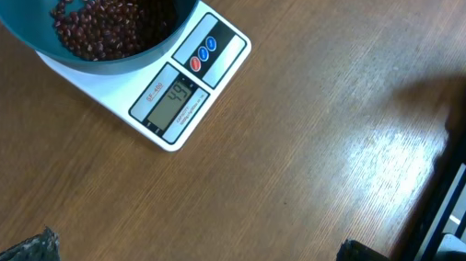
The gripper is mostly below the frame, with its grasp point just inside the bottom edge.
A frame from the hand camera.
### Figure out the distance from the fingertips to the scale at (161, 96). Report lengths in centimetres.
22.8

